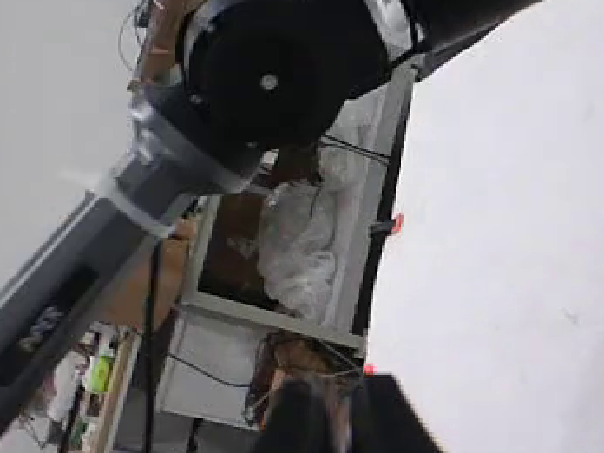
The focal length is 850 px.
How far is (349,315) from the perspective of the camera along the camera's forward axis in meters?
2.734

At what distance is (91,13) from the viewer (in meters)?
3.817

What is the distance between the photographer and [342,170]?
2.926 m

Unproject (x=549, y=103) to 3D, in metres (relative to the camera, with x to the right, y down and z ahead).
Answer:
(0.191, -0.095, 0.652)

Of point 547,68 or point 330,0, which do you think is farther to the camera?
point 547,68

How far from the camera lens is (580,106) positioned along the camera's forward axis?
60.5 centimetres

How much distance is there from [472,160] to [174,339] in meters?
2.154

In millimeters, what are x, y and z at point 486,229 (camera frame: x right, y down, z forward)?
(149, 3, 684)

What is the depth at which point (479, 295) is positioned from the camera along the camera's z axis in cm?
66.2

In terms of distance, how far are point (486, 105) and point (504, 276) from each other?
195 mm

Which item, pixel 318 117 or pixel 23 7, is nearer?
pixel 318 117

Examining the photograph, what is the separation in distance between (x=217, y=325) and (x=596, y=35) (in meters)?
2.306

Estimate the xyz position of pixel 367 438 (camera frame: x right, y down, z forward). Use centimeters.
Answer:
(0.8, 2.7, 10.7)

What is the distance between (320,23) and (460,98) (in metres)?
0.508

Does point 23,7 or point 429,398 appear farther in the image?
point 23,7

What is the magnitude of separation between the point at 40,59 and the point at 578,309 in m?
3.571

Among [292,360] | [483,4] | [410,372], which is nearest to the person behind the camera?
[483,4]

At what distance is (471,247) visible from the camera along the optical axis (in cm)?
70.2

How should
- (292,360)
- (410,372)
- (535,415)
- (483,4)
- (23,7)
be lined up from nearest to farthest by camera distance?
(483,4)
(535,415)
(410,372)
(292,360)
(23,7)

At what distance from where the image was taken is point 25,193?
371.5cm

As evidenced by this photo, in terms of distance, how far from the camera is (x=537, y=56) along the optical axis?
695mm

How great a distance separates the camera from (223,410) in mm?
2816

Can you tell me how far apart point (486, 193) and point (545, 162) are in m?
0.084
